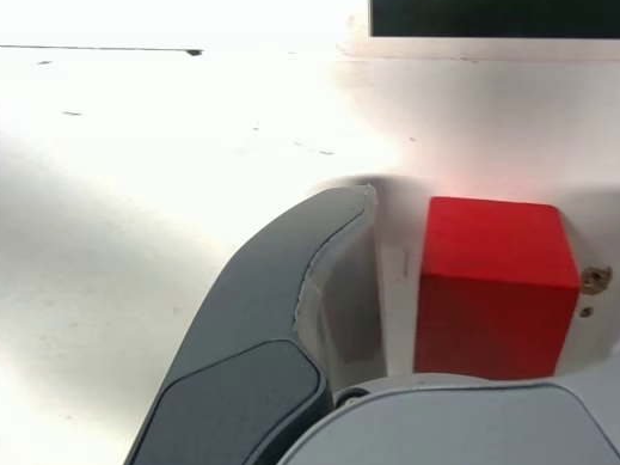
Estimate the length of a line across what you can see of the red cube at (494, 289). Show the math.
True size: about 3.8 cm
Endpoints: (421, 284), (577, 296)
Size in the image = sqrt((577 - 421)^2 + (296 - 284)^2) = 156 px
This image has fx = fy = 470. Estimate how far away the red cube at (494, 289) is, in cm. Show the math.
Distance from the camera = focal length * true size / size in the image = 470 * 3.8 / 156 = 11.4 cm
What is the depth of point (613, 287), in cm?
15.6
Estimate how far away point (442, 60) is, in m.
0.12
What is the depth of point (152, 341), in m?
0.21
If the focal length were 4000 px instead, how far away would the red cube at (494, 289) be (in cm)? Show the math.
Distance from the camera = focal length * true size / size in the image = 4000 * 3.8 / 156 = 97.4 cm
